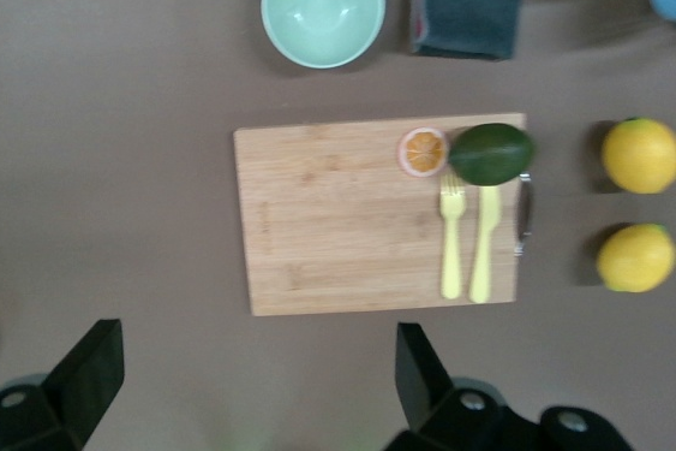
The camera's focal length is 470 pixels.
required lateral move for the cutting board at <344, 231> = right
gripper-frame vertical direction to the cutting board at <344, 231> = down
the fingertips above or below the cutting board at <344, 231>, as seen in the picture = below
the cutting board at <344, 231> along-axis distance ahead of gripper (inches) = 15
